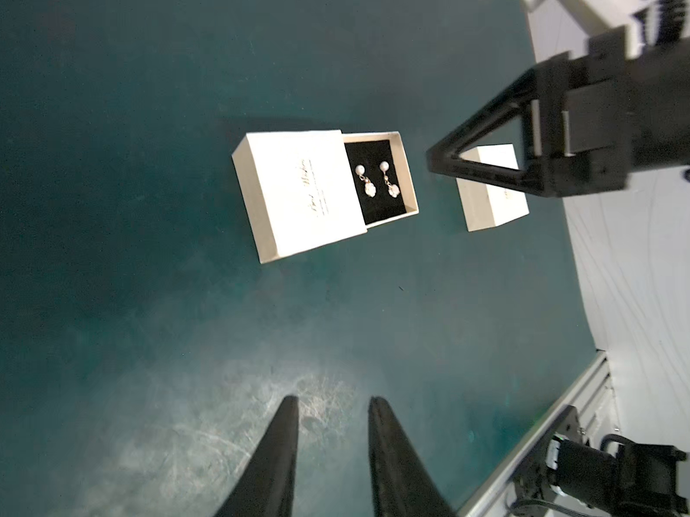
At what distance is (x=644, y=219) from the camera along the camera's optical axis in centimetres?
51.6

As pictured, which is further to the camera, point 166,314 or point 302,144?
point 302,144

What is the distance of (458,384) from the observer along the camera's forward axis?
32.9 centimetres

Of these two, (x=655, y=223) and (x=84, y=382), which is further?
(x=655, y=223)

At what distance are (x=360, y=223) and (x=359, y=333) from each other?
0.304 feet

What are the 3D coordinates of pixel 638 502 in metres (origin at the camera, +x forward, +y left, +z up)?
(0.337, -0.319, -0.249)

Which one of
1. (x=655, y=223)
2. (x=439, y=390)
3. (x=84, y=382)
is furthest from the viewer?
(x=655, y=223)

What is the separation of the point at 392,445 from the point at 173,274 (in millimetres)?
161

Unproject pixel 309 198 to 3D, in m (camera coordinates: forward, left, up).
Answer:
(0.201, 0.025, 0.039)

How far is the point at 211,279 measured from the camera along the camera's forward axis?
0.626 ft

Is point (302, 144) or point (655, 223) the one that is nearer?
point (302, 144)

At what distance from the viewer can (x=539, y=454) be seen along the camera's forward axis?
0.401 m

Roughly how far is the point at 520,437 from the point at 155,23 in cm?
54.6

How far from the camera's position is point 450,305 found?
333mm

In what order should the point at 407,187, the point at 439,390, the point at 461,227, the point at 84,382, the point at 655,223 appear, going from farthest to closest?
the point at 655,223 → the point at 461,227 → the point at 439,390 → the point at 407,187 → the point at 84,382

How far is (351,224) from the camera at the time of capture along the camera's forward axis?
21.8 cm

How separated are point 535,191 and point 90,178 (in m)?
0.252

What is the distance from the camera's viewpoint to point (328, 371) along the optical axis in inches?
9.26

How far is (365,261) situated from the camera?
26.7 centimetres

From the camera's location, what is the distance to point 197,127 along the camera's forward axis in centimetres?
19.3

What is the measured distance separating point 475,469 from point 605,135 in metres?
0.335

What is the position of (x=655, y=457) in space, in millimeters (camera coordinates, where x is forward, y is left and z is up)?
(347, -348, -209)

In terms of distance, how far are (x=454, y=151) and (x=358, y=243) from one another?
0.343ft
